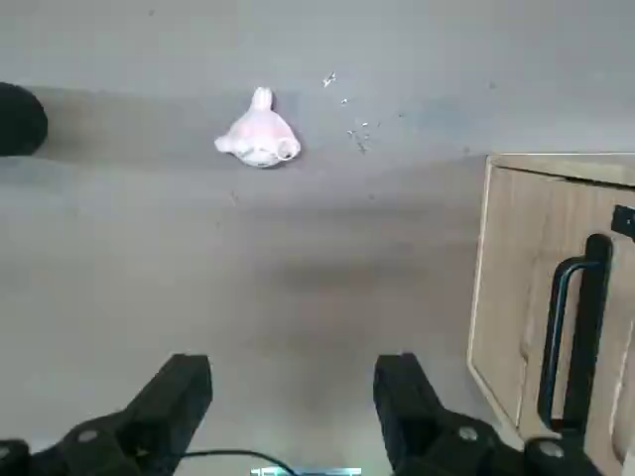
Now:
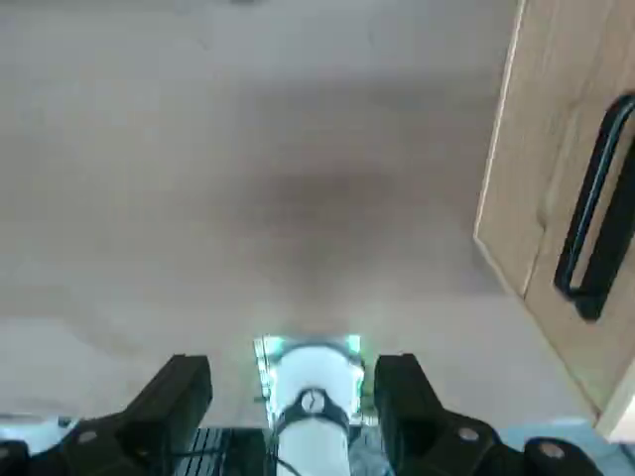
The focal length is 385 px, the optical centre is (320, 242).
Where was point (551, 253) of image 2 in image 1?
[534, 384]
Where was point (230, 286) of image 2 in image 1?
[233, 409]
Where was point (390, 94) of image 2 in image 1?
[387, 239]
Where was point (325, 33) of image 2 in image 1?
[334, 192]
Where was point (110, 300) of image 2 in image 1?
hidden
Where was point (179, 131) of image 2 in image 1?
[205, 263]
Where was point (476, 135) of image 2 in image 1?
[462, 274]
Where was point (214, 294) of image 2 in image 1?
[216, 416]
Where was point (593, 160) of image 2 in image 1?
[551, 306]
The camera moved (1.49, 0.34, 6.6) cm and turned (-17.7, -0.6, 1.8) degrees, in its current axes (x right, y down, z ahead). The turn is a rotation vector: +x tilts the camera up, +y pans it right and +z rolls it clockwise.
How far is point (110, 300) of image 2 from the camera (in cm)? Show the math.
In image 1: hidden, so can't triangulate
Estimated depth ~ 66.2 cm
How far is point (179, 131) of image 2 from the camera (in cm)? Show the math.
In image 1: (205, 263)
Lens distortion: small
Without the rotation = (205, 263) rotated by (17.7, 0.6, -1.8) degrees = (205, 146)
Disparity in x = 205 - 179 = 26 px
Pixels from centre = 205 - 320 = -115 px
Depth = (focal length * move right - pixels from centre * move ahead) / disparity = (385 * 1.49 - (-115) * 6.6) / 26 = (573.65 - (-759)) / 26 = 1332.65 / 26 = 51.3 cm
